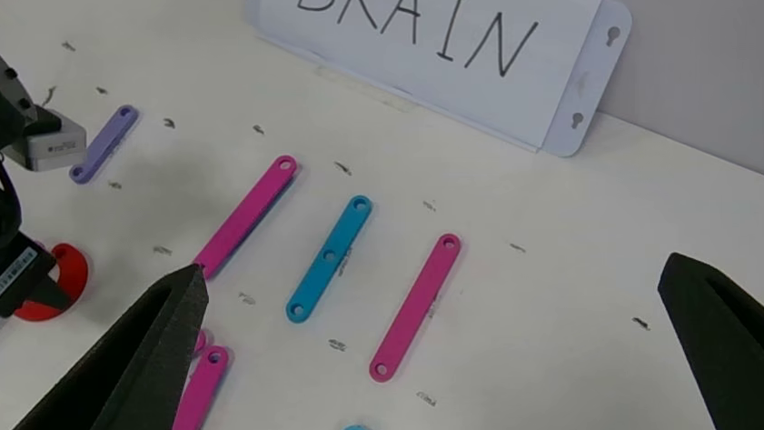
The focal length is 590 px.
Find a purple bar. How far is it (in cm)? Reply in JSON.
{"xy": [107, 141], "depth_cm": 52.6}
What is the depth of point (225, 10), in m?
0.587
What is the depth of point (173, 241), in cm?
48.8
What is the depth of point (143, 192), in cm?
51.0
